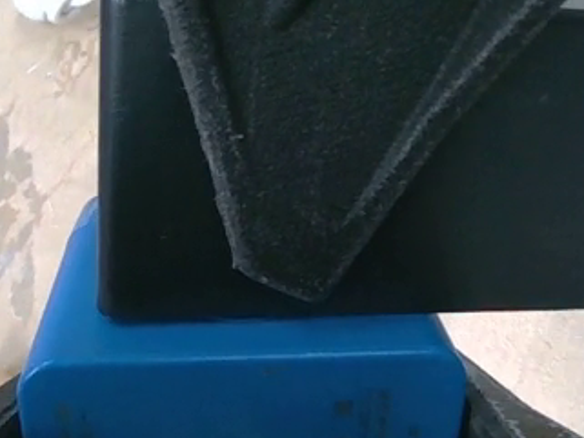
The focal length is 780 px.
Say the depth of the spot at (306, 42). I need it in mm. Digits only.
85

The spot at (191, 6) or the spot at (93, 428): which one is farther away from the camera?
spot at (93, 428)

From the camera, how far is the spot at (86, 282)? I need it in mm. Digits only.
115

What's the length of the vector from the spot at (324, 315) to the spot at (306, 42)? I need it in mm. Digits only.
40

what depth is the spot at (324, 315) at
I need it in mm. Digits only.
108

